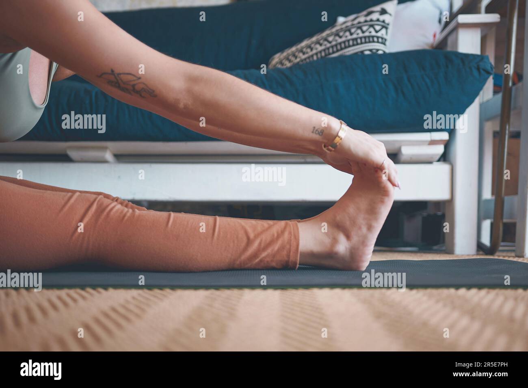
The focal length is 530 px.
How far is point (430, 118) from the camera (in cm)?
121.1
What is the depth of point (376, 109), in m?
1.197
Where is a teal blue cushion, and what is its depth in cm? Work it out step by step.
Location: (304, 88)
Edge pixels: (22, 139), (491, 72)
Span in pixels = √((491 - 22)² + (139 - 72)²) = 474 px
True span ≈ 107.9 cm
Distance from the camera = focal length · true span / span in pixels = 530 · 107.9 / 474 = 120.6 cm
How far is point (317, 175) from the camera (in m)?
1.273
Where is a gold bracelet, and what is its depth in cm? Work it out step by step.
Location: (337, 138)
Edge pixels: (327, 151), (346, 123)
Span in pixels = √((346 - 327)² + (151 - 123)²) = 34 px
True span ≈ 5.1 cm
Distance from the camera = focal length · true span / span in pixels = 530 · 5.1 / 34 = 79.5 cm
